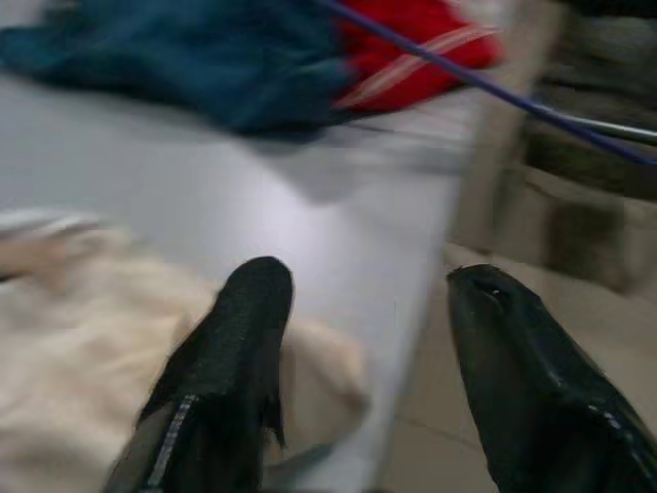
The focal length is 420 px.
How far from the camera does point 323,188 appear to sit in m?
0.281

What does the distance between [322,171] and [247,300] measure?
0.224 metres

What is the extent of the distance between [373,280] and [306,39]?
0.209 metres

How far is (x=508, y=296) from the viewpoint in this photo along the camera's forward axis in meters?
0.077

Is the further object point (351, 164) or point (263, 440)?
point (351, 164)

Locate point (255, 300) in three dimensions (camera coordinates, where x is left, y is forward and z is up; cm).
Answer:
(1.4, 7.8, -1.0)

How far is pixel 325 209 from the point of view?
0.877 ft

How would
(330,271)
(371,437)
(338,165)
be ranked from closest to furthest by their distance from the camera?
(371,437)
(330,271)
(338,165)

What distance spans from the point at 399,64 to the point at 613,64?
0.784m

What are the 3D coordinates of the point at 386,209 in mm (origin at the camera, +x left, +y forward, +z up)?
(-35, 269, 25)

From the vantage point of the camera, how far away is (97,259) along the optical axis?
8.17 inches

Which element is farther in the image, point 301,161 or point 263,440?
point 301,161

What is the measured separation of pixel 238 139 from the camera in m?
0.316

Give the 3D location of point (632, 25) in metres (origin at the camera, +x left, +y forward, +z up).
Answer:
(-0.648, 0.895, 0.481)

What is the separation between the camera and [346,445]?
0.169m

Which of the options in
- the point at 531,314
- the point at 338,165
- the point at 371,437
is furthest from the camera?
the point at 338,165

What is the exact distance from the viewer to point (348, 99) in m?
0.333

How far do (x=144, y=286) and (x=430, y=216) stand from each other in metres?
0.170

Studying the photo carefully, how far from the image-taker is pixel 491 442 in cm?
7.5

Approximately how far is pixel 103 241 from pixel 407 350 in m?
0.163

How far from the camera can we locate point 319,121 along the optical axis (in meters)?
0.322

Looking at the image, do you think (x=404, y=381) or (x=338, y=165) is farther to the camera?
(x=338, y=165)
